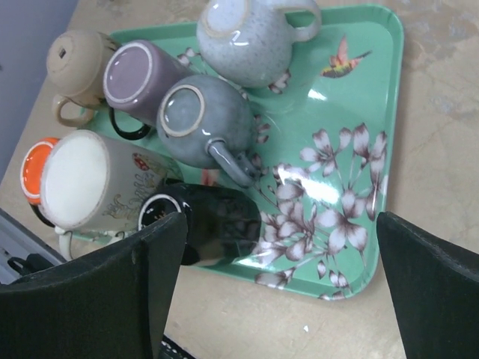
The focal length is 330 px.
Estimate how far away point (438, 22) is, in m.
0.330
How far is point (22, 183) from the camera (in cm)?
38.8
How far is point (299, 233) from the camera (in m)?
0.344
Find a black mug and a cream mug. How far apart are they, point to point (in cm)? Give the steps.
Black mug: at (221, 212), depth ≈ 30.0 cm
Cream mug: at (102, 173), depth ≈ 30.9 cm
Offset in the image plane ≈ 12.1 cm
Depth offset = 30.9 - 30.0 = 0.9 cm
Total distance = √(offset in the image plane² + depth offset²) = √(12.1² + 0.9²) = 12.1 cm
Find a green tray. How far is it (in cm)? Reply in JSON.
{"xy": [323, 149], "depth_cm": 34.8}
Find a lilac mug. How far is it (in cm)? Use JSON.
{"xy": [142, 72], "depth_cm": 34.3}
